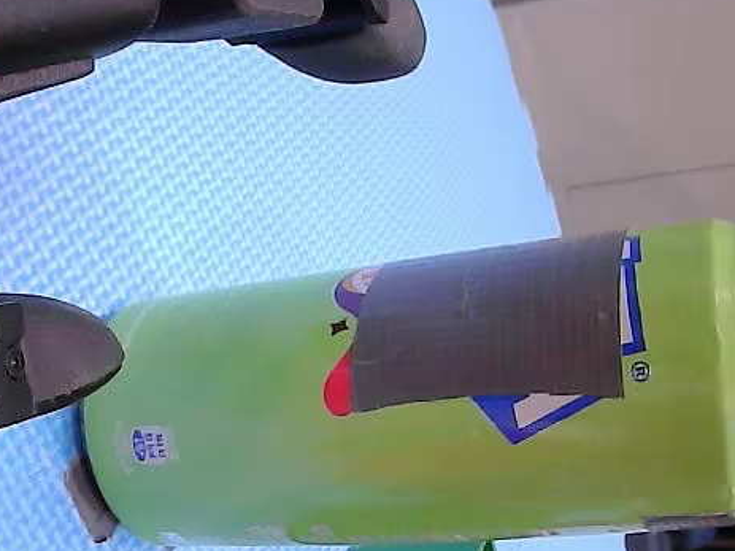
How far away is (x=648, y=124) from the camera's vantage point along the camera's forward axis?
239.9 centimetres

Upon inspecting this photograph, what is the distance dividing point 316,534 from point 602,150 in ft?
7.72

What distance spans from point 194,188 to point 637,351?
14.3 centimetres

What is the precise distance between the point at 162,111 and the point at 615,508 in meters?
0.15

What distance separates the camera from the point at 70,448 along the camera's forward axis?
8.50 inches

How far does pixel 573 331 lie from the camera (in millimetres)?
174

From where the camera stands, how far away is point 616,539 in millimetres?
703

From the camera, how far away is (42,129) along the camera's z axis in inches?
8.67

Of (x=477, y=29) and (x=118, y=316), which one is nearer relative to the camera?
(x=118, y=316)

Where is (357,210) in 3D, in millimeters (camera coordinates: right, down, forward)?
(-3, -22, 368)

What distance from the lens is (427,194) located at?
436 mm

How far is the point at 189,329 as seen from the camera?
21.3 centimetres

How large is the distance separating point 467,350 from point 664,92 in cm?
232.5

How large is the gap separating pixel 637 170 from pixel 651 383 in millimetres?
2377

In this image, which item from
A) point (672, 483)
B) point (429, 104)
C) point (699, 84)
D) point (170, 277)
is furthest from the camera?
point (699, 84)

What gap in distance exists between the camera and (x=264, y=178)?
1.018ft

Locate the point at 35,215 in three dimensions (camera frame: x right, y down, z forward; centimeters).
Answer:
(-6.9, -1.3, 21.6)

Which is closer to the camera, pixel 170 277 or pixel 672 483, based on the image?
pixel 672 483

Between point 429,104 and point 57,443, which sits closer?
point 57,443

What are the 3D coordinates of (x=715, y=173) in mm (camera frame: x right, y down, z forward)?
(839, -253, 2386)

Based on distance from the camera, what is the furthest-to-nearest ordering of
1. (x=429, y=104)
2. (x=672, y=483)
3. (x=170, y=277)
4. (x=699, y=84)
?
1. (x=699, y=84)
2. (x=429, y=104)
3. (x=170, y=277)
4. (x=672, y=483)

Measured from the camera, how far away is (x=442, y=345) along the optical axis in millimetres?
184
